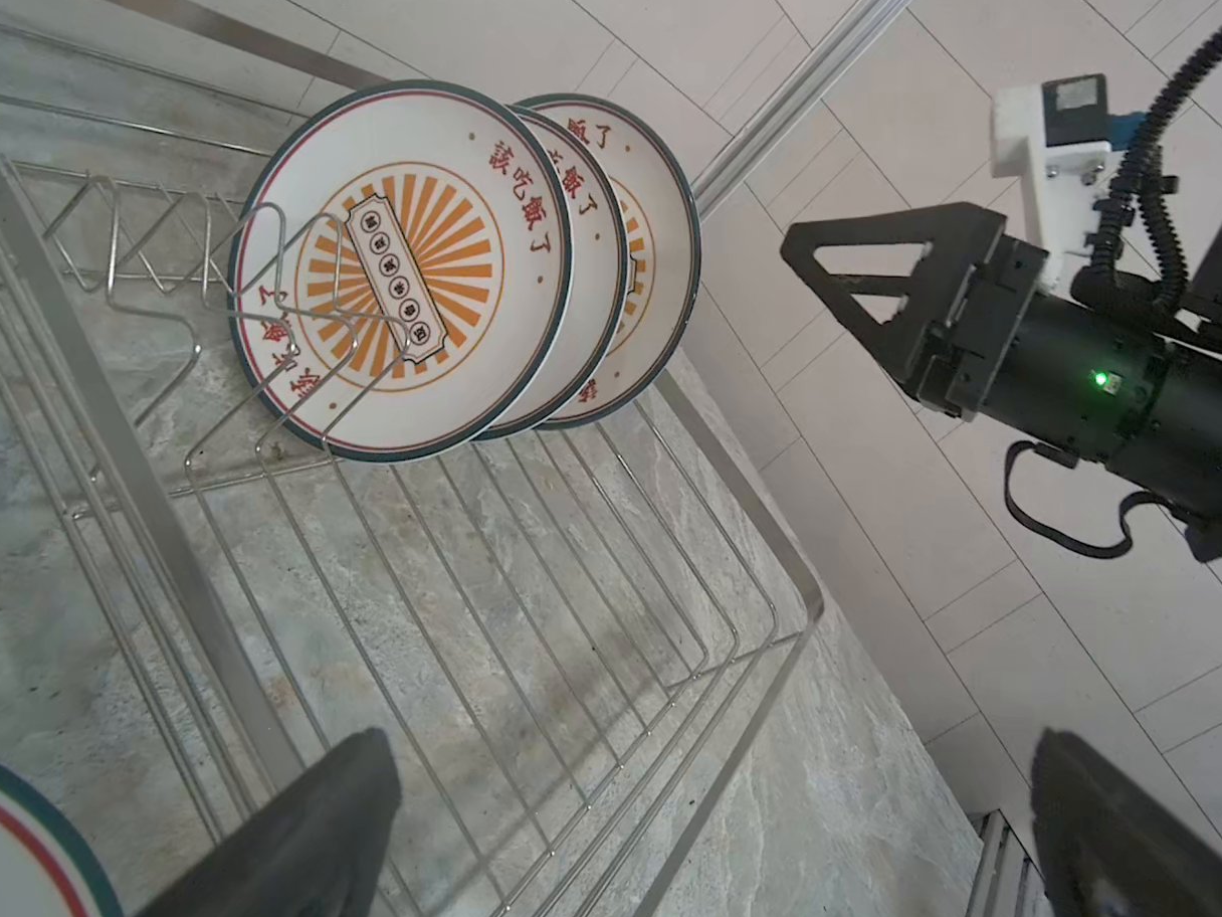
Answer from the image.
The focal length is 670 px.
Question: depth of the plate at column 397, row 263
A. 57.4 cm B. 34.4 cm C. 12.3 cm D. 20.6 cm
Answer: B. 34.4 cm

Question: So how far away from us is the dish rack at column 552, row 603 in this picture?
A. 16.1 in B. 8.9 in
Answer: A. 16.1 in

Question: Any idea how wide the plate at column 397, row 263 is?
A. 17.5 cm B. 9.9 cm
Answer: A. 17.5 cm

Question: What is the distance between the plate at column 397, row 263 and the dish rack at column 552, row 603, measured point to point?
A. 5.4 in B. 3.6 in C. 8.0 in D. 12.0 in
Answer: C. 8.0 in

